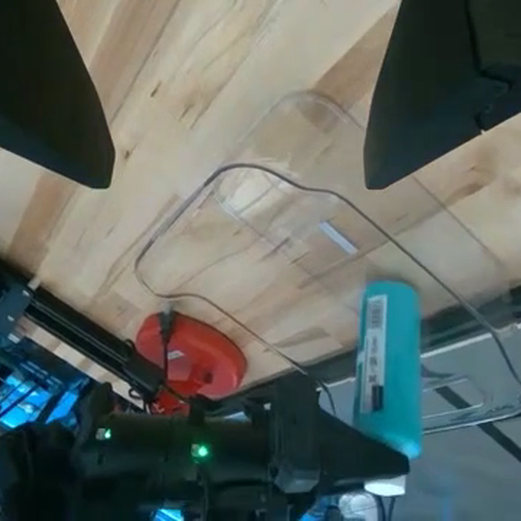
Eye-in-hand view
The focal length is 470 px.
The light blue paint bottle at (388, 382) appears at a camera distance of 34.0 centimeters.
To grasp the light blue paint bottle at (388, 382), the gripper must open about 4.7 centimeters.
